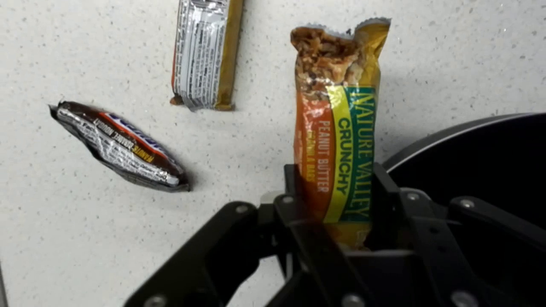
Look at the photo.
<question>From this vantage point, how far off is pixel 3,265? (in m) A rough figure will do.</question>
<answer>0.34 m</answer>
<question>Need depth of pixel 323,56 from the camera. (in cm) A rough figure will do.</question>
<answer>14 cm</answer>
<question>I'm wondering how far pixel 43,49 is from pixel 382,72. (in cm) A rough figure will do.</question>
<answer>28 cm</answer>
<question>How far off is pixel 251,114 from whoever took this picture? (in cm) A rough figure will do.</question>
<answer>25 cm</answer>
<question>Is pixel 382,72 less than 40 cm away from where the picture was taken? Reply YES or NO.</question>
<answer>YES</answer>
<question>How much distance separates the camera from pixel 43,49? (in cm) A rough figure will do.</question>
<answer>27 cm</answer>
